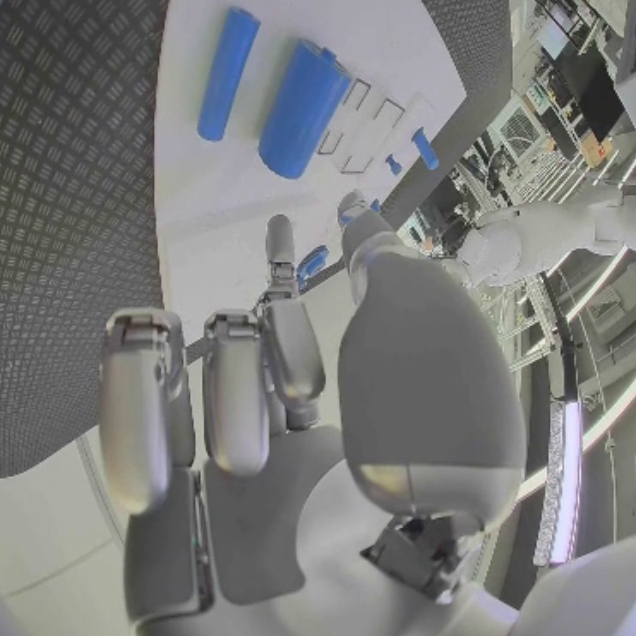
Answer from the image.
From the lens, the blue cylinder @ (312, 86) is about 9.9 cm away.
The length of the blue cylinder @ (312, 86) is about 6.2 cm.
